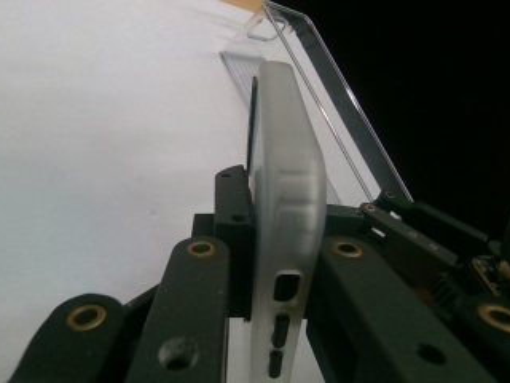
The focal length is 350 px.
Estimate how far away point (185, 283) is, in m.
0.065
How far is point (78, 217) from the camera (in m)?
0.205
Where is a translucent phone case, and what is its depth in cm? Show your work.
Pixel: (287, 179)
Edge pixels: (257, 222), (322, 222)
Size in the image = 322 - 257 = 65 px
Actual size ~ 1.4 cm
Depth = focal length * actual size / size in the image = 350 * 1.4 / 65 = 7.5 cm
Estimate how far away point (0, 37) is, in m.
0.223
